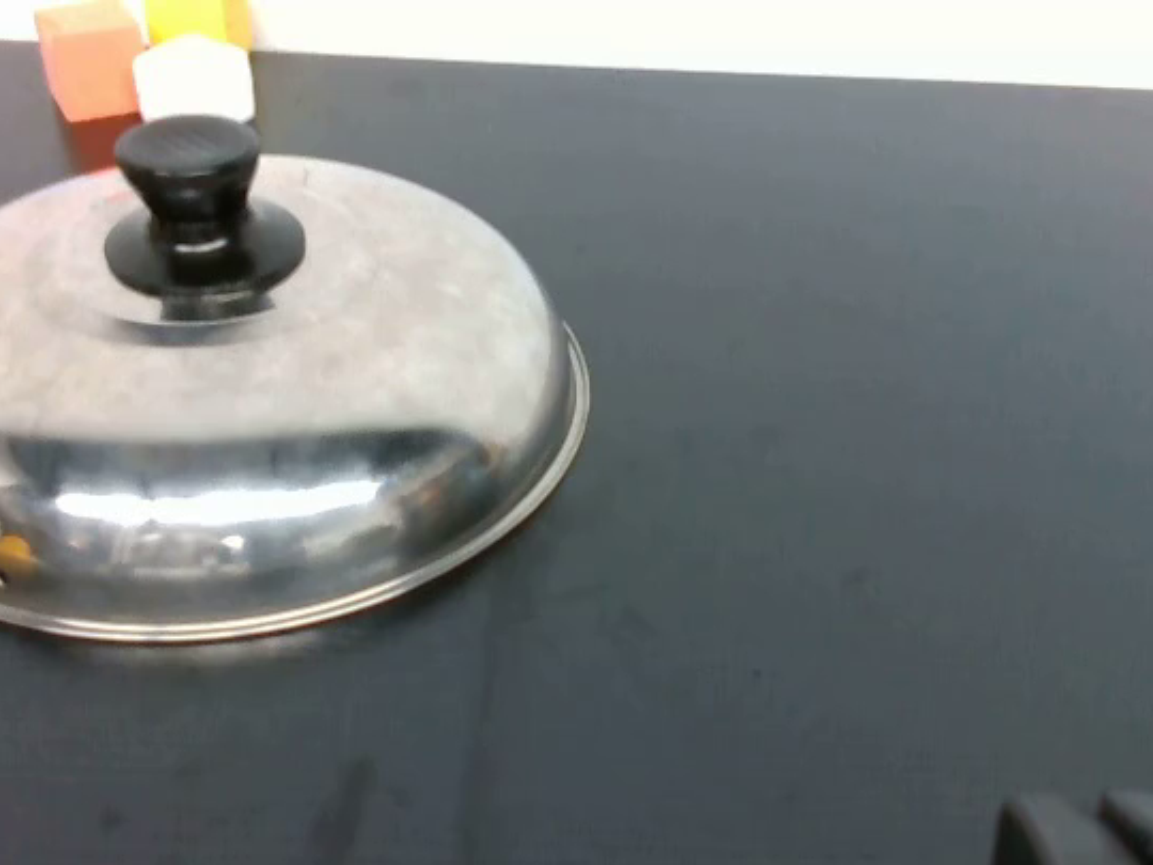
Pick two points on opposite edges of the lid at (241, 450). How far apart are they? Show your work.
Real size ≈ 13.9 cm
Opposite edges: (241, 124), (241, 635)
Apparent size = 635 - 124 = 511 px
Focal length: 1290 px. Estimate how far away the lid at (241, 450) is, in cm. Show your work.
Depth = focal length * real size / apparent size = 1290 * 13.9 / 511 = 35.1 cm
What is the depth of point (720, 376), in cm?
42.3
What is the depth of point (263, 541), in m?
0.321
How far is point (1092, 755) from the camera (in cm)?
31.3
